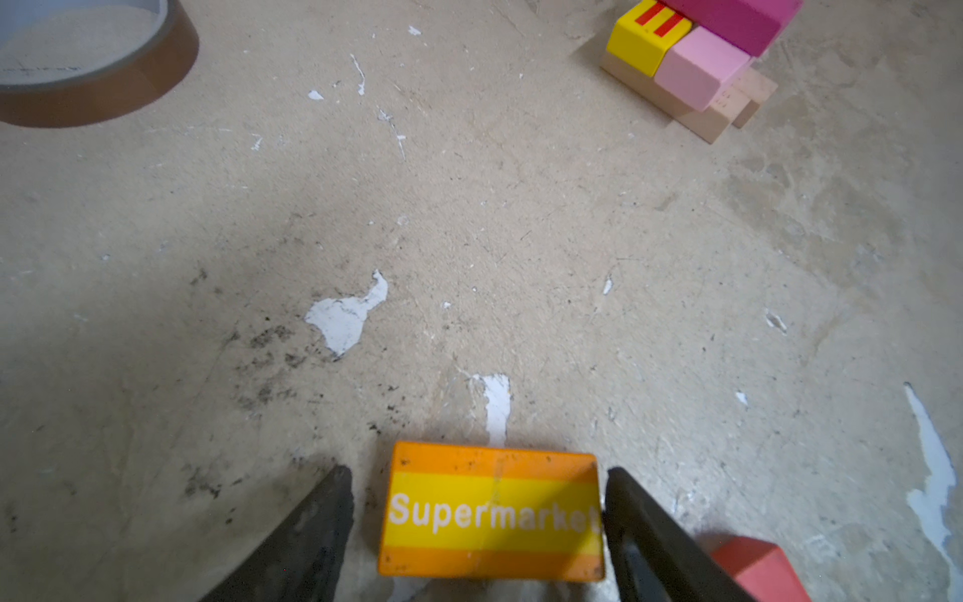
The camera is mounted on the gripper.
<question>Would someone who claims the orange-yellow block near (650, 28) lies left of the image centre be mistaken?</question>
<answer>yes</answer>
<question>In a photo editor, should I drag the magenta block near (750, 23) left or right to bring it horizontally closer to the orange-and-yellow block near (489, 512)?</question>
<answer>left</answer>
<question>With two side-by-side cameras at this spot, which would have the smaller pixel offset between views: the orange-and-yellow block near (489, 512) or the orange-yellow block near (650, 28)?</question>
<answer>the orange-yellow block</answer>
<question>Reading the picture downward from its upper edge, which comes last, the orange-and-yellow block near (489, 512) or the magenta block near (750, 23)?</question>
<answer>the orange-and-yellow block</answer>
<question>Hauling the orange-and-yellow block near (489, 512) over to the magenta block near (750, 23), which side of the orange-and-yellow block near (489, 512) is the trailing side, right or left?</question>
<answer>left</answer>
<question>Suppose we store range-from-camera for the orange-and-yellow block near (489, 512) and the orange-yellow block near (650, 28). Which gets the minimum of the two ranges, the orange-yellow block near (650, 28) or the orange-and-yellow block near (489, 512)?</question>
<answer>the orange-and-yellow block</answer>
